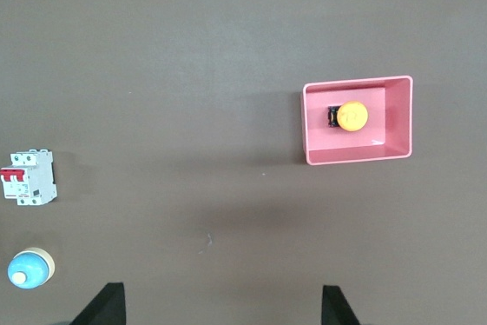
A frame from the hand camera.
For the yellow button to be centred across the width of the image, it must move to the left.
In order to be centred horizontally, the pink box at (384, 139) would have to be shifted to the left.
